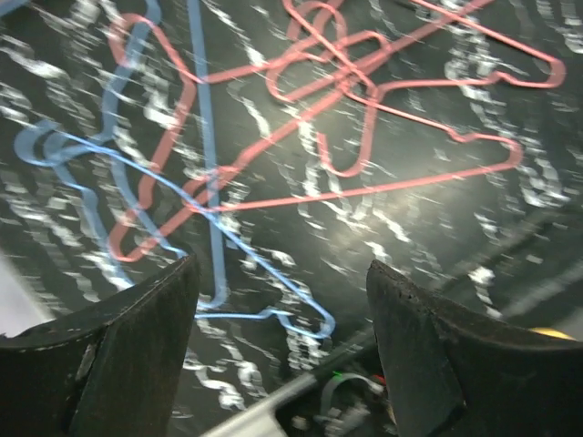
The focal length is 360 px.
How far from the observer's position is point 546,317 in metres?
0.454

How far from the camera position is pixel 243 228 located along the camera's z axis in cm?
42.9

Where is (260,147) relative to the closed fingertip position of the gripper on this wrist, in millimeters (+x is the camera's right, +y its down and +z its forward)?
(-27, -104, 270)

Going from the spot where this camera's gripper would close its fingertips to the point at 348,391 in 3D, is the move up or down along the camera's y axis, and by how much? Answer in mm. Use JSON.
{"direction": "down", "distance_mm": 172}

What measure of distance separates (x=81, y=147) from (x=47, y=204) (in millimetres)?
80

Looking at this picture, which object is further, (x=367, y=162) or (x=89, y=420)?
(x=367, y=162)

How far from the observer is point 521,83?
420 millimetres

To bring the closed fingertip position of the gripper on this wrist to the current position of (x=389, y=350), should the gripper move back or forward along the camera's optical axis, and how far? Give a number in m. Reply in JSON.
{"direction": "back", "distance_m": 0.034}

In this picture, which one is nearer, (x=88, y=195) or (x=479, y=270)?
(x=88, y=195)

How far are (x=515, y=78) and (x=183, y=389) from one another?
55.6 cm

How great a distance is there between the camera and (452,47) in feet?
1.357

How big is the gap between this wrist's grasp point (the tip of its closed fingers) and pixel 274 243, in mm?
283

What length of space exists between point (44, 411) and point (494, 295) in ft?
1.650

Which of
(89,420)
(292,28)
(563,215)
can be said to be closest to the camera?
(89,420)

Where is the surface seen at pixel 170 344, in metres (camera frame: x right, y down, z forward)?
(-0.037, 0.040, 0.115)

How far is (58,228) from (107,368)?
0.417 meters

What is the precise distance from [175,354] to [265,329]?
1.106ft

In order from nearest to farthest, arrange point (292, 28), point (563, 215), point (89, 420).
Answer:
point (89, 420), point (292, 28), point (563, 215)

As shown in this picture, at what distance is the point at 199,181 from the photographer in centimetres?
42.1

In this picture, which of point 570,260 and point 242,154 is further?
point 570,260

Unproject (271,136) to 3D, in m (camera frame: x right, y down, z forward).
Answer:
(-0.016, -0.099, 0.418)

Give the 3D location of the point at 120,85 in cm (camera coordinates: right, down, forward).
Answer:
(-18.8, -15.6, 40.6)

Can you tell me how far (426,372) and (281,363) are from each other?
1.294ft

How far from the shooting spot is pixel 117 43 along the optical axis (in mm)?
401

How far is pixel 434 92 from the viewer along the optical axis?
419mm

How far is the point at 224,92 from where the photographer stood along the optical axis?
41.1 cm

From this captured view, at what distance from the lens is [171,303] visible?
115 millimetres
